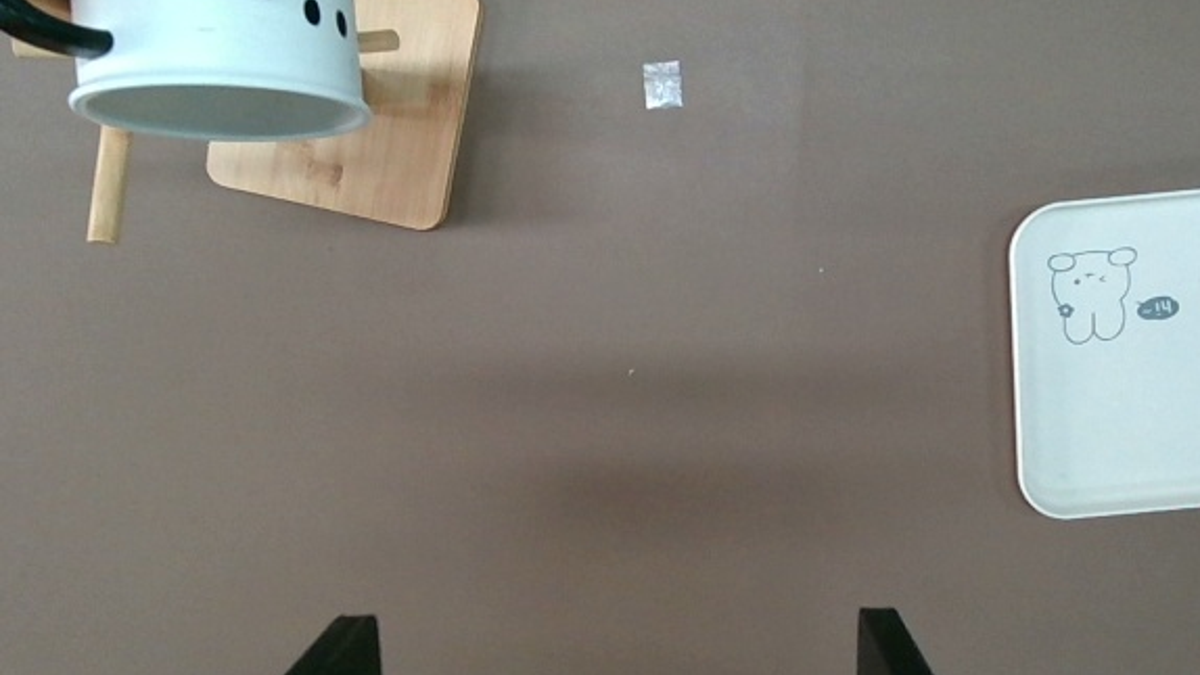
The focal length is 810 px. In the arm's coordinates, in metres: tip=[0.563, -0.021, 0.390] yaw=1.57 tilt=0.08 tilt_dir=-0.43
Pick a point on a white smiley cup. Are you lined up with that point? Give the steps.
White smiley cup: at (212, 28)
Where the gripper would land: (678, 325)
Gap right in the picture ≈ -0.135 m
Gap up in the picture ≈ 0.143 m
Picture right, in the arm's axes = (cos(yaw), sin(yaw)) = (cos(1.57), sin(1.57)) = (0.001, 1.000)
Picture up, in the arm's axes = (-sin(yaw), cos(yaw)) = (-1.000, 0.001)
Move = gap right × picture right + gap up × picture up = -0.135 × (0.001, 1.000) + 0.143 × (-1.000, 0.001) = (-0.143, -0.135) m
Target = tip + move = (0.563, -0.021) + (-0.143, -0.135) = (0.420, -0.156) m
Distance to move = √((-0.143)² + (-0.135)²) = 0.197 m
Lined up (within 0.02 m)? 0.197 ≥ 0.02, so no
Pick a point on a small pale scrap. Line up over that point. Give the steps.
Small pale scrap: at (661, 76)
Where the gripper would land: (678, 325)
Gap right in the picture ≈ -0.007 m
Gap up in the picture ≈ 0.166 m
Picture right, in the arm's axes = (cos(yaw), sin(yaw)) = (cos(1.57), sin(1.57)) = (0.001, 1.000)
Picture up, in the arm's axes = (-sin(yaw), cos(yaw)) = (-1.000, 0.001)
Move = gap right × picture right + gap up × picture up = -0.007 × (0.001, 1.000) + 0.166 × (-1.000, 0.001) = (-0.166, -0.007) m
Target = tip + move = (0.563, -0.021) + (-0.166, -0.007) = (0.397, -0.028) m
Distance to move = √((-0.166)² + (-0.007)²) = 0.166 m
Lined up to begin with (within 0.02 m)? 0.166 ≥ 0.02, so no
